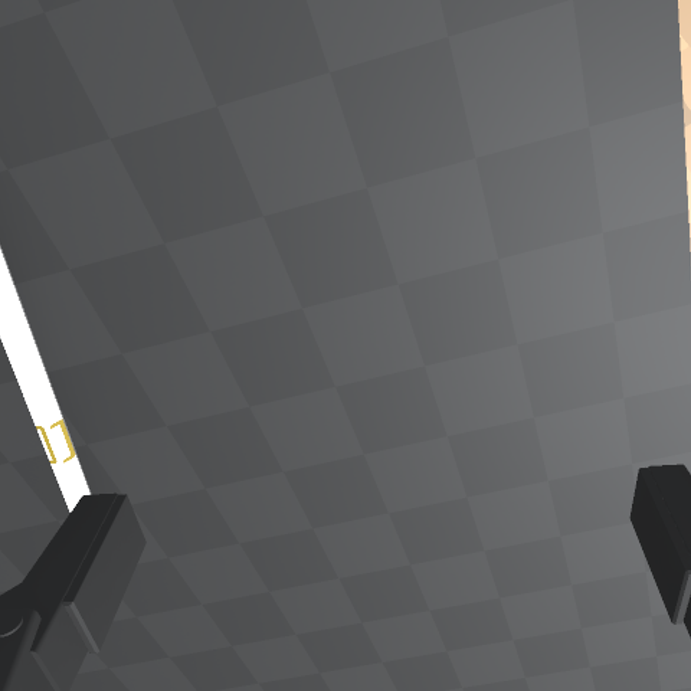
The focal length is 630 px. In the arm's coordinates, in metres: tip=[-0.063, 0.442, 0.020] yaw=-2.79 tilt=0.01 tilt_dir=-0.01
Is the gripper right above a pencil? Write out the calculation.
Pencil: pixel (15, 330)
Going straight down, the gripper lands at: (390, 399)
Offset right in the image ≈ -0.087 m
Offset up in the image ≈ 0.030 m
Image right, in the arm's axes = (cos(yaw), sin(yaw)) = (cos(-2.79), sin(-2.79)) = (-0.939, -0.344)
Image up, in the arm's axes = (-sin(yaw), cos(yaw)) = (0.344, -0.939)
Move = offset right × image right + offset up × image up = -0.087 × (-0.939, -0.344) + 0.030 × (0.344, -0.939) = (0.092, 0.002) m
Goal = tip + move = (-0.063, 0.442) + (0.092, 0.002) = (0.029, 0.444) m
Length of the move = √(0.092² + 0.002²) = 0.092 m
Lined up (within 0.02 m)? 0.092 ≥ 0.02, so no
